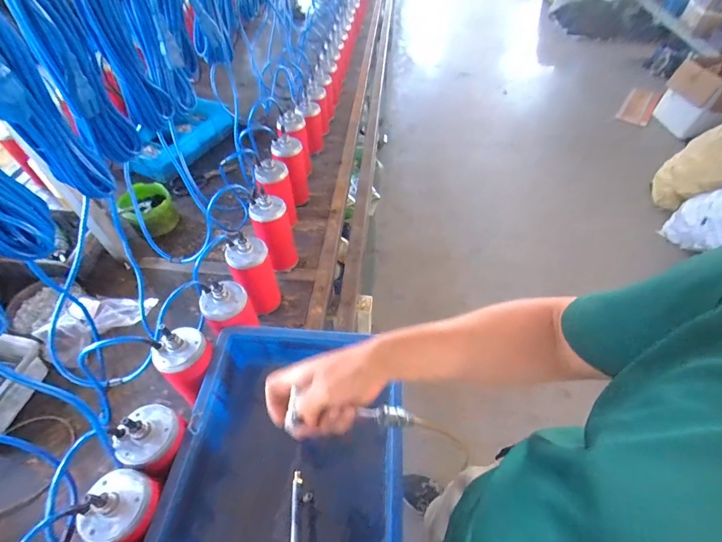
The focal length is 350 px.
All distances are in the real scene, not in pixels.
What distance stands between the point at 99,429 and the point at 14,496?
0.336m

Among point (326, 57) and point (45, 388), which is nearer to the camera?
point (45, 388)

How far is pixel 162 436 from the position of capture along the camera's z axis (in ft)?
1.476

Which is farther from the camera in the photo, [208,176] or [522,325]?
[208,176]

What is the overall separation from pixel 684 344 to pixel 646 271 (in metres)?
1.964

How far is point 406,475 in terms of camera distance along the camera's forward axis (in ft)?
3.916

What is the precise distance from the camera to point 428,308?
1.883 m

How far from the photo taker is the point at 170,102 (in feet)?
2.070

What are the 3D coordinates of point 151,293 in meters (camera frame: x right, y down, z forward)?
(-0.466, 0.050, 0.786)

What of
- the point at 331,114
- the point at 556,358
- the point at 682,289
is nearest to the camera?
the point at 682,289

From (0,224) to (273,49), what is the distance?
3.262ft

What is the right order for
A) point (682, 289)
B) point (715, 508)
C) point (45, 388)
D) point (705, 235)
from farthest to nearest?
1. point (705, 235)
2. point (45, 388)
3. point (682, 289)
4. point (715, 508)

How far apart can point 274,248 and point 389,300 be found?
1.075 metres

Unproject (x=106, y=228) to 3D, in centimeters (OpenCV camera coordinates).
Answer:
(-53.1, -8.8, 73.8)

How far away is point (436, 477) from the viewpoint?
1.197 m

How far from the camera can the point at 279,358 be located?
2.050ft

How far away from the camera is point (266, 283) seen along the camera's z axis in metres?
0.778

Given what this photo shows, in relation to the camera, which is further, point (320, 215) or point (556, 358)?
point (320, 215)

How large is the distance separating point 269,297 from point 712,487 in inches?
27.82

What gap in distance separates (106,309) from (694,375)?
86.6 centimetres

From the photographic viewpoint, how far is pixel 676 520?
7.12 inches

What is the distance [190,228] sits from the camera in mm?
935

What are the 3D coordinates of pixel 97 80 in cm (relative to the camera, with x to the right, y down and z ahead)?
(-35.6, -25.7, 47.8)
